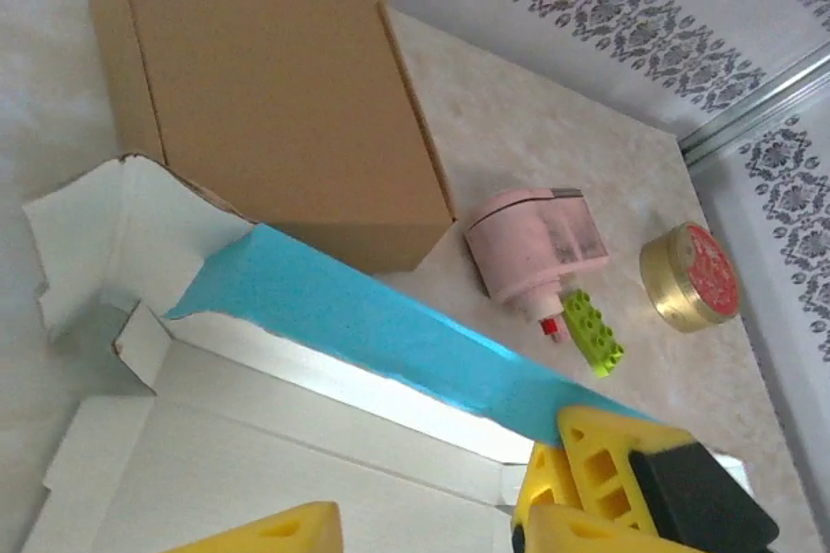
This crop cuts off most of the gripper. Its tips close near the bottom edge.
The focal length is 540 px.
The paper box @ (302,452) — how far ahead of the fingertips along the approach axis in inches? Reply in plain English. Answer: 5.4 inches in the pointing direction.
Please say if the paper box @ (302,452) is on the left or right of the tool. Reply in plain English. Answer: The answer is left.
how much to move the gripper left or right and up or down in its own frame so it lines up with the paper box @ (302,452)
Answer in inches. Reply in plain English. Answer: It's 2.5 inches left and 3.6 inches down in the gripper's frame.
